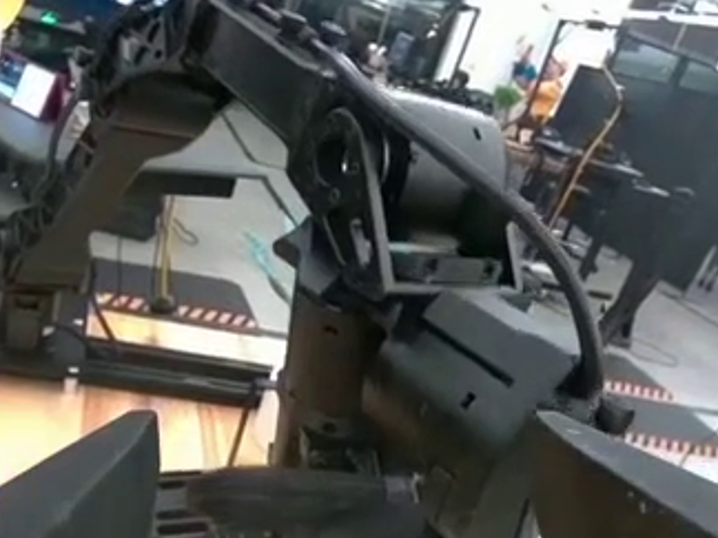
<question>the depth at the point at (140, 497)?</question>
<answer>90 millimeters</answer>
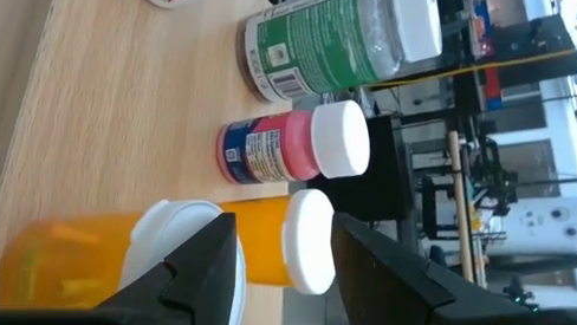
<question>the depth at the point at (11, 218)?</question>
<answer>116 millimeters</answer>
